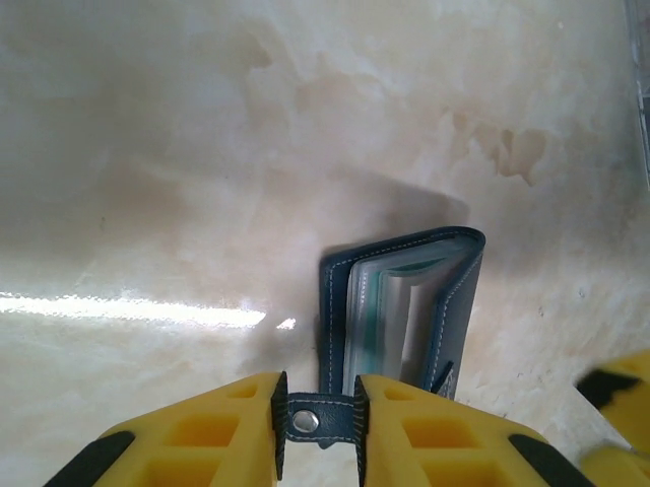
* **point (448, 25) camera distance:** 150 millimeters
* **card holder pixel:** (401, 316)
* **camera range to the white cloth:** not in the image
